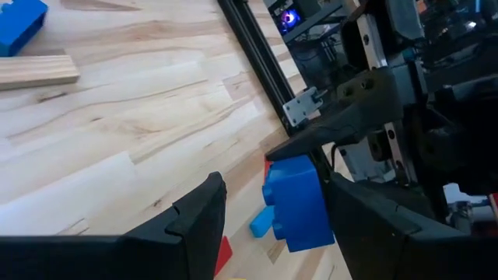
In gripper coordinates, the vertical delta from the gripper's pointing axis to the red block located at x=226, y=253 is 7.9 inches down.
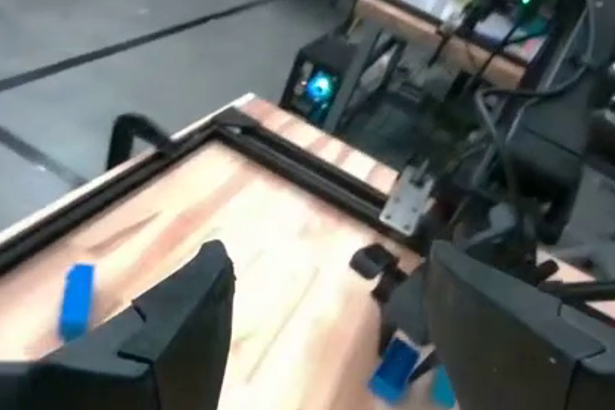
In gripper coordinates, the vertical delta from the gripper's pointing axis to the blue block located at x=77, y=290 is 7.1 inches down.
